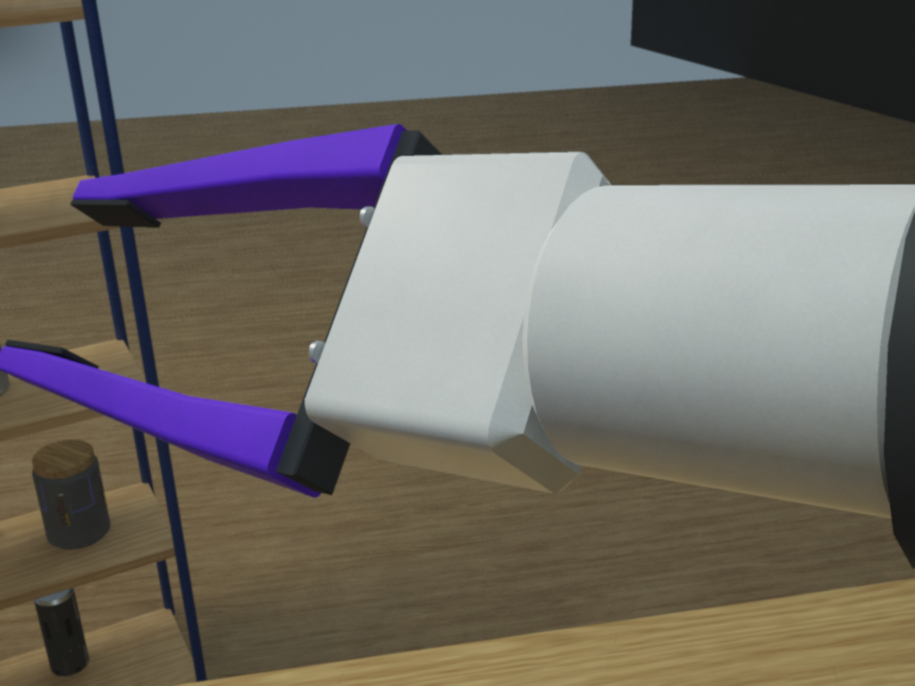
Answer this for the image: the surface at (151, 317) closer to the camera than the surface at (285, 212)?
yes
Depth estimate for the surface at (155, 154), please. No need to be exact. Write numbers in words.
three hundred ninety-five centimetres
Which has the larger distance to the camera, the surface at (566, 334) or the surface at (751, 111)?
the surface at (751, 111)
